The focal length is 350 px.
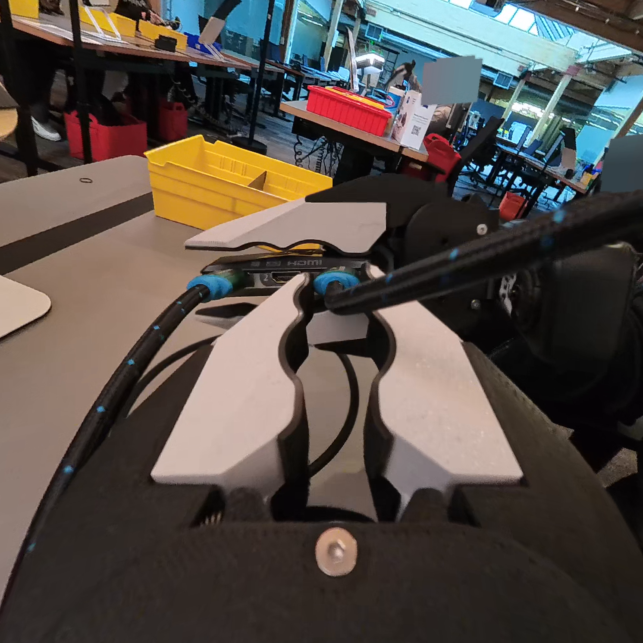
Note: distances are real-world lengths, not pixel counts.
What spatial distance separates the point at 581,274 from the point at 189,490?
118 millimetres

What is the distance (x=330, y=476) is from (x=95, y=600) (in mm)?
290

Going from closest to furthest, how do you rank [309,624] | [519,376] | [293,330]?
[309,624] < [293,330] < [519,376]

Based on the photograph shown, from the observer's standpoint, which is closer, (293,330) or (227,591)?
(227,591)

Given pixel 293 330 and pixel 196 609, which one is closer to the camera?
pixel 196 609

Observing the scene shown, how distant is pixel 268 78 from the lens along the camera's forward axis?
4.238m

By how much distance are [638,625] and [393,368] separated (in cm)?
5.5

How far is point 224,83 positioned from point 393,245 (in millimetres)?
4751

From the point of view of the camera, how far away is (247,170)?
2.361 ft

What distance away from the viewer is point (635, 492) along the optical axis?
0.958 ft

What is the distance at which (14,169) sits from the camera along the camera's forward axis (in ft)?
6.706

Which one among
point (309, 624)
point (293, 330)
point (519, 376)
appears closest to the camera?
point (309, 624)

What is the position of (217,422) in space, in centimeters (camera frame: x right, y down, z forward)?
(-2.1, 2.1, 7.5)

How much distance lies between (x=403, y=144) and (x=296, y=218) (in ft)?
5.806

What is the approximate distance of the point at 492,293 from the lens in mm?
184

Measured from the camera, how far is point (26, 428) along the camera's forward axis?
0.936 ft

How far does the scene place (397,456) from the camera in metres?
0.069

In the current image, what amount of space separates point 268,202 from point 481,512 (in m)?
0.553

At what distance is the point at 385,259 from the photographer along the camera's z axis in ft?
0.623

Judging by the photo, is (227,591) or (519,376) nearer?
(227,591)

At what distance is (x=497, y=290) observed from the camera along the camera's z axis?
0.598ft

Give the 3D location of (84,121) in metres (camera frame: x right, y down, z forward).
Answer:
(-0.911, -0.780, 1.372)

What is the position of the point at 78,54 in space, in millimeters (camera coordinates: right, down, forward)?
(-854, -952, 1249)
